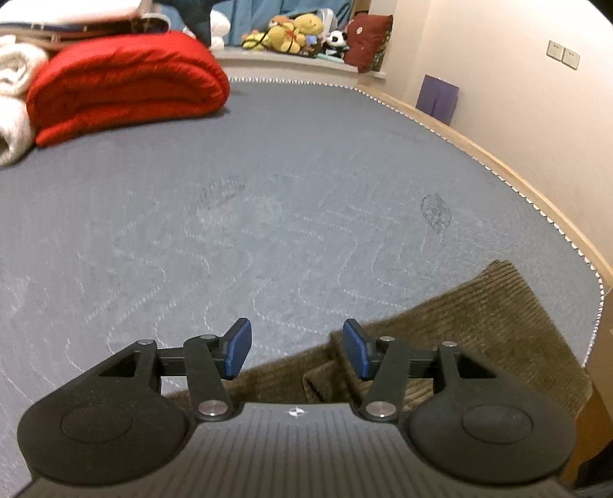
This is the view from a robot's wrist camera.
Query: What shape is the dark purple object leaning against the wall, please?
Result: Roughly rectangular
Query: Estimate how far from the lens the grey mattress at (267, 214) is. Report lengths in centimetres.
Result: 39.0 cm
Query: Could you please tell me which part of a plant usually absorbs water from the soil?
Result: The roots
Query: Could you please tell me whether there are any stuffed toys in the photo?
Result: Yes, there are stuffed toys on the ledge at the back.
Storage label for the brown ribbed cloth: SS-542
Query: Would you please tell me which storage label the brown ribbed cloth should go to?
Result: The brown ribbed cloth should go to SS-542.
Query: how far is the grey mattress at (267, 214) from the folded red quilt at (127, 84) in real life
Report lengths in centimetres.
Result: 52.5 cm
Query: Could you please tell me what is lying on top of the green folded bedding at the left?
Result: The thick folded bedding at the left is red rather than green, and nothing appears to be lying on top of it.
